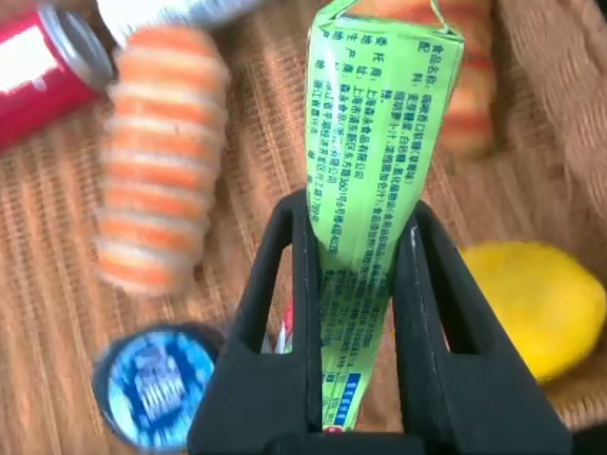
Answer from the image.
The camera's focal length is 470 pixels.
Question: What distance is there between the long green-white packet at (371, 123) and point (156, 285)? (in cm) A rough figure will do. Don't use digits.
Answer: Eighteen centimetres.

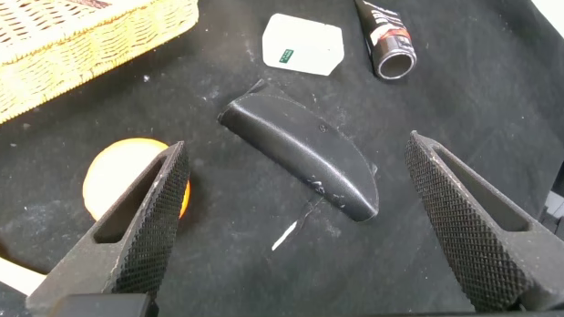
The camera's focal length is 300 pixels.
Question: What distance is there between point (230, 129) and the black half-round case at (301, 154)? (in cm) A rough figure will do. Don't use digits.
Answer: Eight centimetres.

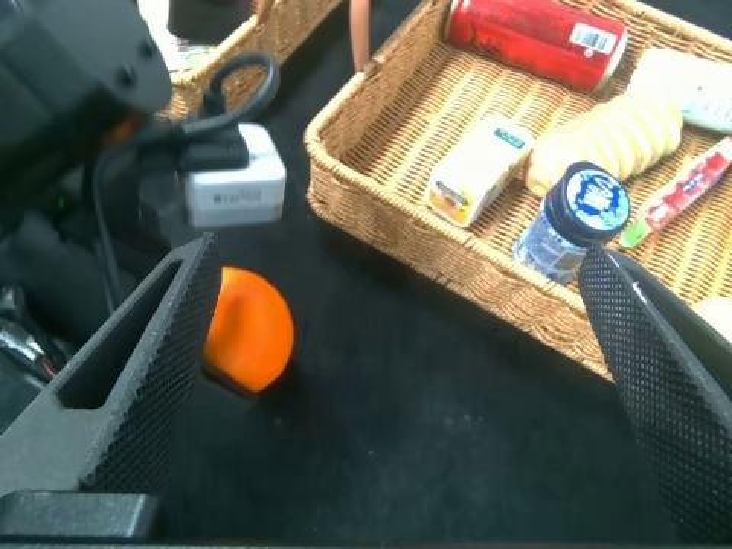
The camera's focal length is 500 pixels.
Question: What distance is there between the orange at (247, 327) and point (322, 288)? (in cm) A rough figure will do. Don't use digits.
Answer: Ten centimetres.

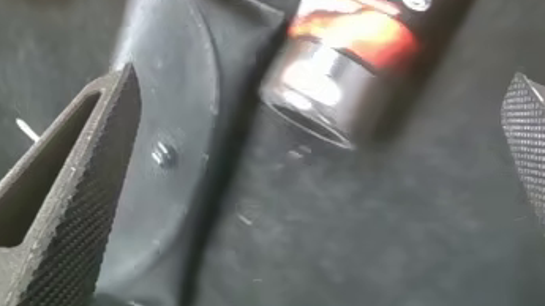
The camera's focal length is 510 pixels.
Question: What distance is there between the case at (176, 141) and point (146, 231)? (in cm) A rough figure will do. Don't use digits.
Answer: Four centimetres.

